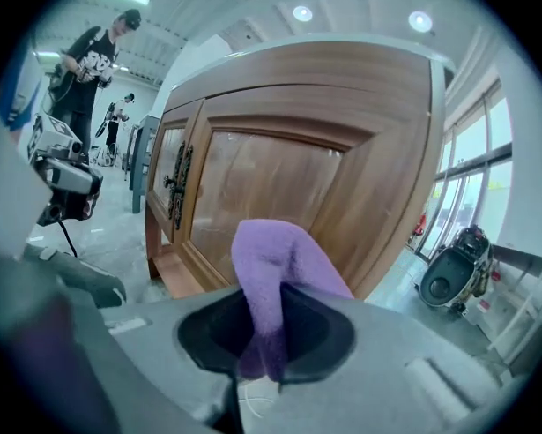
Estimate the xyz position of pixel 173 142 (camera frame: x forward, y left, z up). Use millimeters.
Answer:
(235, 219, 166)

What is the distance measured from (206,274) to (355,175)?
208 millimetres

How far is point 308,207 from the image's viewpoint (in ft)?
0.323

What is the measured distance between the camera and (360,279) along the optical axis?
3.02 inches

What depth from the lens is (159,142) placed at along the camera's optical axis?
28.7 centimetres

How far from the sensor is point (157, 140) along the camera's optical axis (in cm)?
29.2

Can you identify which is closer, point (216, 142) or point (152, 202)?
point (216, 142)

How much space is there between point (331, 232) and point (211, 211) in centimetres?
14.4

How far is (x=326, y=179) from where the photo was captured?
8.9 centimetres

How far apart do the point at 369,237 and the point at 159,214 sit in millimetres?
391

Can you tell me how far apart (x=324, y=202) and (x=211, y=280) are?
17.3 cm

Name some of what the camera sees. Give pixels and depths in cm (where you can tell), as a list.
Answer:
- cloth (276, 280): 8.3 cm
- vacuum-like machine (460, 271)

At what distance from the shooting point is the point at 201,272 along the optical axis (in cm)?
17.8

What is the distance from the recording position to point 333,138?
0.080 meters

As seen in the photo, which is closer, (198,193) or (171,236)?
(198,193)

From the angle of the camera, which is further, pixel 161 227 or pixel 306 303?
pixel 161 227

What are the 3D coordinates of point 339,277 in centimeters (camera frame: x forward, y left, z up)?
(8.9, -5.2, -4.6)

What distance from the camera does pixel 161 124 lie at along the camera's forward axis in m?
0.278
